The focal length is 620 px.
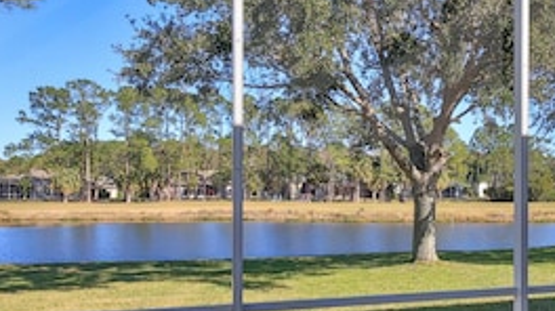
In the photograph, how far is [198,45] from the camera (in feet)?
23.7

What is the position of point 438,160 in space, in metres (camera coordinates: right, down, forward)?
(1.94, 0.06, 7.31)

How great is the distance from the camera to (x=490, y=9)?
614 cm

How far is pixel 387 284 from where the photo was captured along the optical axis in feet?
23.2

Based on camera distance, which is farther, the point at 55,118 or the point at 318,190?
the point at 318,190

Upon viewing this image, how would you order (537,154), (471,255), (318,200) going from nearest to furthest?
(537,154) → (318,200) → (471,255)

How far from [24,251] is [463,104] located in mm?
4812

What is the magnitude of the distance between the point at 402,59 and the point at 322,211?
80.4 inches

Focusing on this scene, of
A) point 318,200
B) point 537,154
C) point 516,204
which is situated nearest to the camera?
point 516,204

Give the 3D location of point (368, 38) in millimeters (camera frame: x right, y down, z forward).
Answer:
(1076, -1330, 7176)

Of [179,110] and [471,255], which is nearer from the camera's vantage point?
[179,110]

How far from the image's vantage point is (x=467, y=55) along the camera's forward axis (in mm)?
6843

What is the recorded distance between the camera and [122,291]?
8507mm

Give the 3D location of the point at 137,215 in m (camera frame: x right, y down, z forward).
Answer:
(-1.31, 0.61, 6.58)

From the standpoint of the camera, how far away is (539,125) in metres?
7.42

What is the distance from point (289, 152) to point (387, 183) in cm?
129

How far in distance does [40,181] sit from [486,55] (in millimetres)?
4543

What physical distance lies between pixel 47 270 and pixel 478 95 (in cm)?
627

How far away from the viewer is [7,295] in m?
8.47

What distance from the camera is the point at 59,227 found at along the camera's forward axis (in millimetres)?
6152

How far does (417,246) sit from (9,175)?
4.81m

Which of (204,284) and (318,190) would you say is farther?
(204,284)

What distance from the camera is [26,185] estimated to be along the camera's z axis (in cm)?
512
